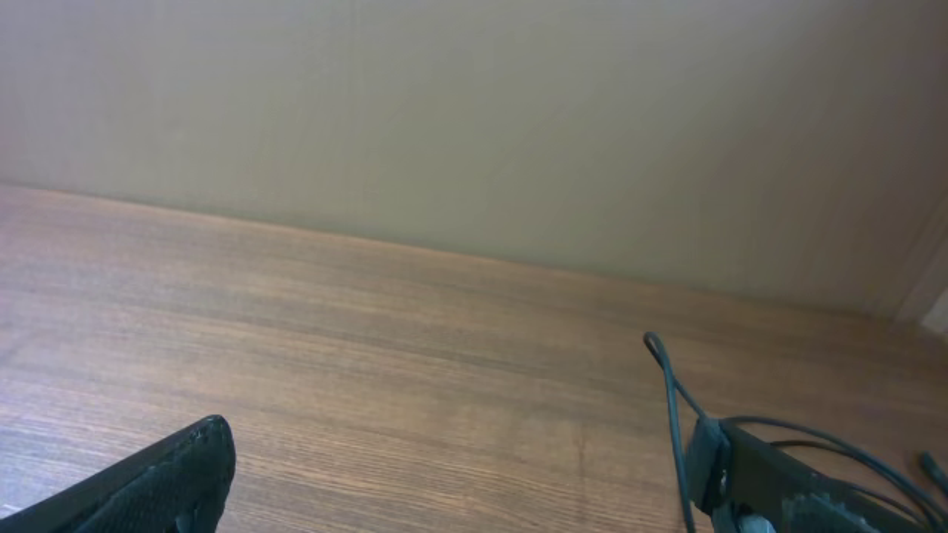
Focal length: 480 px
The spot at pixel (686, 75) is ten inches above the table.
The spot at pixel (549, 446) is zero inches above the table.
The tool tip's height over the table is seven inches.
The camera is ten inches above the table.
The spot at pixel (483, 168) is four inches above the table.
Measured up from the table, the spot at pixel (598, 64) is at ten inches.
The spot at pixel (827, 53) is twelve inches above the table.
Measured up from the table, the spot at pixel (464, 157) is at five inches.
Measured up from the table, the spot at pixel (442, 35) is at ten inches.
